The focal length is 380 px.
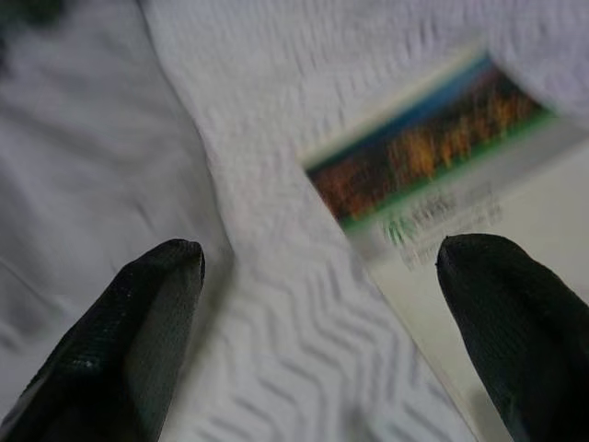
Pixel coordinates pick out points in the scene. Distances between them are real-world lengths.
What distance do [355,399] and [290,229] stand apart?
0.135 m

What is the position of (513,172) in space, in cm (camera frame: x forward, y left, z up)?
(26.3, -15.5, 3.5)

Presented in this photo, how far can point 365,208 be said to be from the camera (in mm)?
289

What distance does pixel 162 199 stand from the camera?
33.4cm

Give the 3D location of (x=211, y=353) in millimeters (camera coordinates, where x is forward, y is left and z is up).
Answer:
(263, 61, -94)

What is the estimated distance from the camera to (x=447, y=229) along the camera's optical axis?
258 mm

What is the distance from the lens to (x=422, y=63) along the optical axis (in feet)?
1.166

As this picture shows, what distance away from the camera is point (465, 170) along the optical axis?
10.88 inches

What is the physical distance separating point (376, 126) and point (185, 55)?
33.8 centimetres

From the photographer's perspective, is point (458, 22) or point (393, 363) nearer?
point (393, 363)

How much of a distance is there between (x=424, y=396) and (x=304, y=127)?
0.837 feet

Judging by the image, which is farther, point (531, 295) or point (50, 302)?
point (50, 302)

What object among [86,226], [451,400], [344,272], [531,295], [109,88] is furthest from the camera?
[109,88]

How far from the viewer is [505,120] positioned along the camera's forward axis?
28.7 cm

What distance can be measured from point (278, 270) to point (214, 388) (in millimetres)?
93

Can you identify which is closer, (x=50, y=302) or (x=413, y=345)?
(x=413, y=345)

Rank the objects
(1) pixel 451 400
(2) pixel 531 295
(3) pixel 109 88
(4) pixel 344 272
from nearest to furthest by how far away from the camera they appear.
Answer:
(2) pixel 531 295, (1) pixel 451 400, (4) pixel 344 272, (3) pixel 109 88

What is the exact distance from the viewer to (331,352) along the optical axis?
242 millimetres

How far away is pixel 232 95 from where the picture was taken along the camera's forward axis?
43.7 centimetres

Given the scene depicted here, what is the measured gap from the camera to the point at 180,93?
1.471 ft

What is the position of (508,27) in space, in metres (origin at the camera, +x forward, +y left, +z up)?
(0.345, -0.199, 0.184)

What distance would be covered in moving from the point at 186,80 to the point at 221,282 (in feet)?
1.068

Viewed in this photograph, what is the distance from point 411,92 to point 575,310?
31.4 cm
